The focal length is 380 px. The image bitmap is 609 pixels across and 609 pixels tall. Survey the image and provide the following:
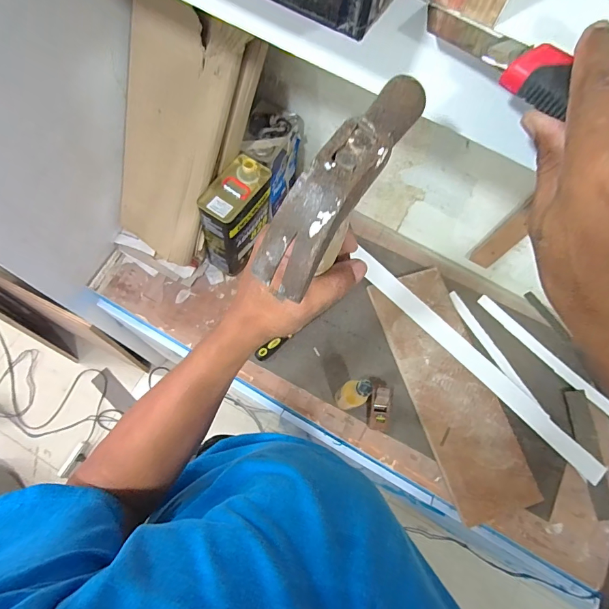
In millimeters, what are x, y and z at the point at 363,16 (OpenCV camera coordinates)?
(29, -147, 209)

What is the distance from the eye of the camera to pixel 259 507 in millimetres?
306

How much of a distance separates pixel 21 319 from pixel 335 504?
1781 millimetres

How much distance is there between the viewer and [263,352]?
3.091 ft

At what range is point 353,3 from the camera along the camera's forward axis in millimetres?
206

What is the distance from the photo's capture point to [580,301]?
209 mm

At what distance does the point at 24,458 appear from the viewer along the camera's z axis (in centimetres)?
153.6

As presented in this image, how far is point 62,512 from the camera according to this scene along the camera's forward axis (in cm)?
29.1

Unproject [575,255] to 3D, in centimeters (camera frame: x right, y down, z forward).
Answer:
(13.7, -2.4, 20.3)

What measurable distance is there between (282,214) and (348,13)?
0.365 ft

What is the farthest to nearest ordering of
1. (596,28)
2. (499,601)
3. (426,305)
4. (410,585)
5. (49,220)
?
(499,601) > (426,305) > (49,220) > (410,585) > (596,28)

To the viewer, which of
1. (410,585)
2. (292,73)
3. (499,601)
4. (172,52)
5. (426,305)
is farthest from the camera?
(499,601)

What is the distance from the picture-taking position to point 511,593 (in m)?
1.541

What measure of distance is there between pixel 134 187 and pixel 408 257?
28.18 inches

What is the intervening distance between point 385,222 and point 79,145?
2.478ft

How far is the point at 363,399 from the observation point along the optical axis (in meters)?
0.802

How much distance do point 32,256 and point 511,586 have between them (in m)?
2.060

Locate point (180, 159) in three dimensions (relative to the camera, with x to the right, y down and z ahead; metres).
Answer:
(-0.256, -0.295, 0.797)

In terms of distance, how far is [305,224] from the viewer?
193 millimetres

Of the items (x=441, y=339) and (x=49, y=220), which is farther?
(x=441, y=339)

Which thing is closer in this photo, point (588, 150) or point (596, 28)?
point (588, 150)

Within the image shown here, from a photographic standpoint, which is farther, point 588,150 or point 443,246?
point 443,246

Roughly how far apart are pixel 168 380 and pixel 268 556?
0.182 meters
